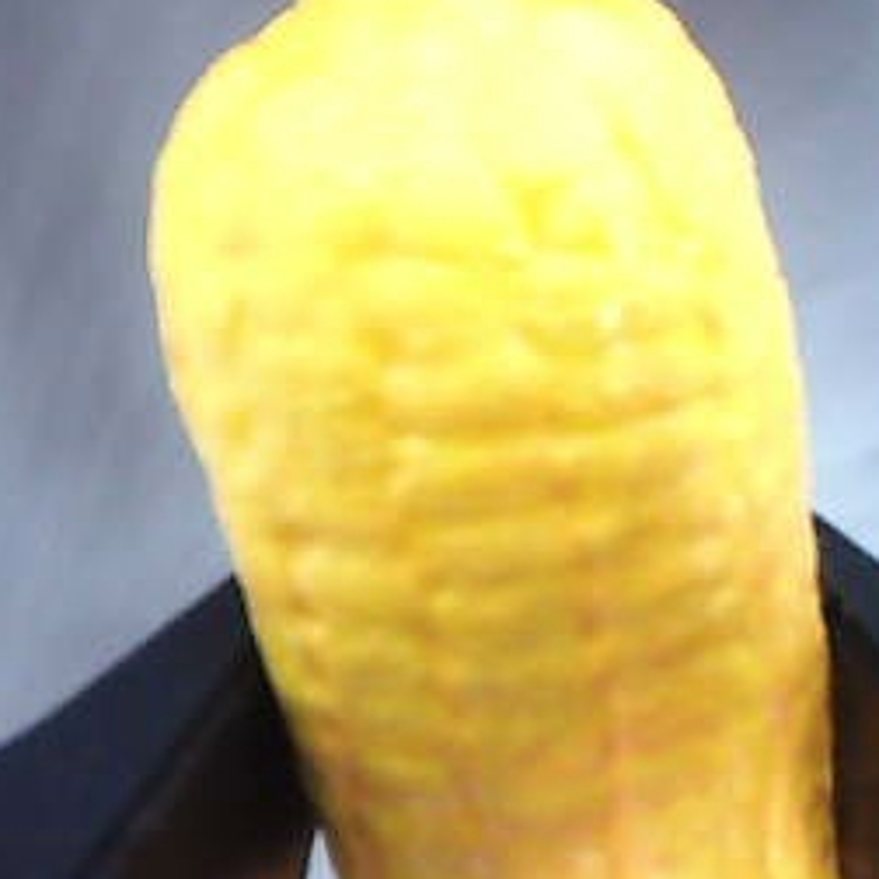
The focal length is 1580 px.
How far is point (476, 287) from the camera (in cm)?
9.4
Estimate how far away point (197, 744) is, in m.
0.106
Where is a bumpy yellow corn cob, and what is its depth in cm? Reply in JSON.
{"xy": [500, 490], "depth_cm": 9.7}
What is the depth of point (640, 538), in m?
0.100
